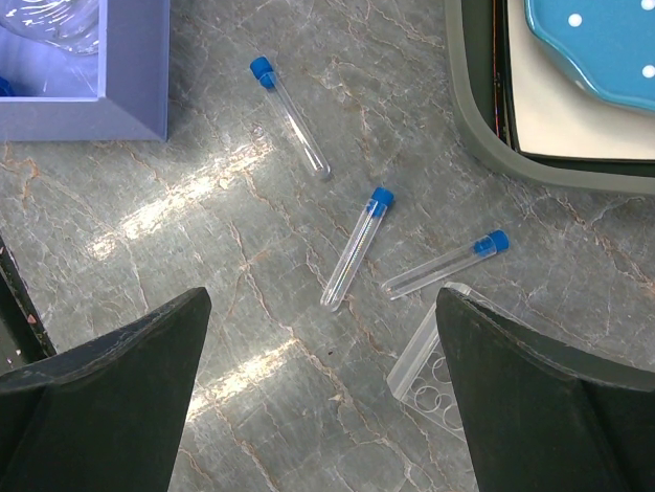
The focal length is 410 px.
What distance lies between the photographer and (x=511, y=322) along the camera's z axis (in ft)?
0.35

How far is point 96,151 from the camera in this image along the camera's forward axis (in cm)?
27.3

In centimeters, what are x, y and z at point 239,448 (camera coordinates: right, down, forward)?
(-5.7, 13.1, 26.2)

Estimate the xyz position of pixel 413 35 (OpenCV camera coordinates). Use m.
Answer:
(0.058, -0.142, 0.273)

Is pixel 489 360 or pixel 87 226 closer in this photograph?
pixel 489 360

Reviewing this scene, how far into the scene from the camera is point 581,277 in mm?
263

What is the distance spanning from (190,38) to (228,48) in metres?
0.03

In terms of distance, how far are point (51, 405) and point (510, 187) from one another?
0.27m

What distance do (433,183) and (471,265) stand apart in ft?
0.19

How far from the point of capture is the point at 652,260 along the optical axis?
0.862 ft

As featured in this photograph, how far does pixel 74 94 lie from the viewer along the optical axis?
0.887ft

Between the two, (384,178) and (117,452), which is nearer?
(117,452)

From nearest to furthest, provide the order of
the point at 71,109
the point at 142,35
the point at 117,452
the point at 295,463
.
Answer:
the point at 117,452
the point at 71,109
the point at 142,35
the point at 295,463

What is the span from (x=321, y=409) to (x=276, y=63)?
23.0 centimetres

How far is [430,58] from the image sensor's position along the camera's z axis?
0.27 meters

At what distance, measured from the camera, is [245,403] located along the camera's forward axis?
26.4 centimetres

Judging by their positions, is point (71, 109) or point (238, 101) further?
point (238, 101)

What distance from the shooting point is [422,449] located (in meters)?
0.26

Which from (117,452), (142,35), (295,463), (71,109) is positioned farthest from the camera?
(295,463)

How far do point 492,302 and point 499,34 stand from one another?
0.17 meters

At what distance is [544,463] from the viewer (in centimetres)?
7.9

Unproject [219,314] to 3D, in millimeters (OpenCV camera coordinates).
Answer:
(-71, 45, 267)

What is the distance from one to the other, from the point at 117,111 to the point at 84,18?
7.1cm
